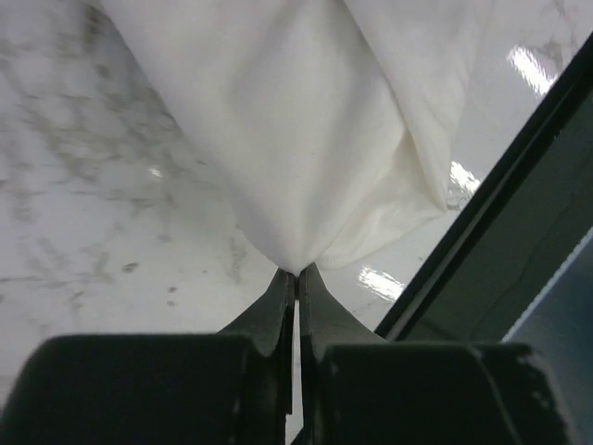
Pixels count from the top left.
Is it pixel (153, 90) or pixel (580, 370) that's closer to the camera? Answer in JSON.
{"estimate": "pixel (153, 90)"}
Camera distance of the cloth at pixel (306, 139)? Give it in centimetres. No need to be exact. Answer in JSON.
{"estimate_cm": 20}
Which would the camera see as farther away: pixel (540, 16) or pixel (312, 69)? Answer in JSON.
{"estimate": "pixel (540, 16)"}
